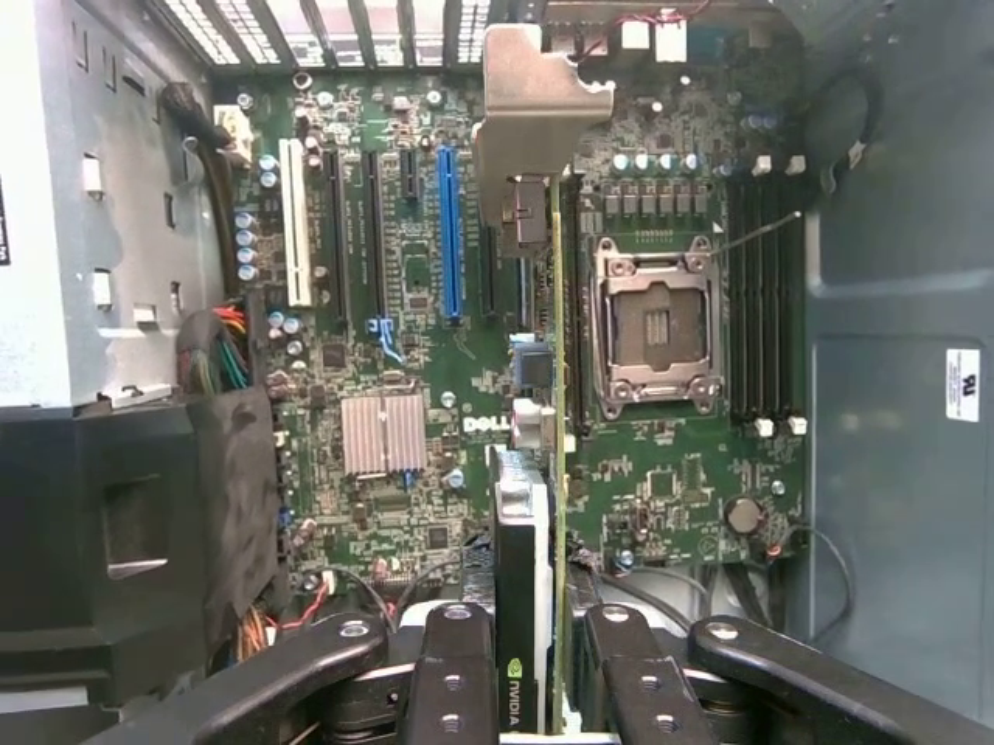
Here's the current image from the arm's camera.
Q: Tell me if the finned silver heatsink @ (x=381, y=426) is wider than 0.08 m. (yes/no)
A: No
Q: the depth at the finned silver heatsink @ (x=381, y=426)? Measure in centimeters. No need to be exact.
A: 34 cm, roughly.
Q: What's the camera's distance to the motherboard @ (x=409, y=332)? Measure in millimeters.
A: The motherboard @ (x=409, y=332) sits about 339 mm away.
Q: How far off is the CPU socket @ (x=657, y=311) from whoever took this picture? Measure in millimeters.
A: Roughly 349 mm from the viewpoint.
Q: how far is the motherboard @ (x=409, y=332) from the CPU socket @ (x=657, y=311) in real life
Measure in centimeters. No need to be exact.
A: 14 cm or so.
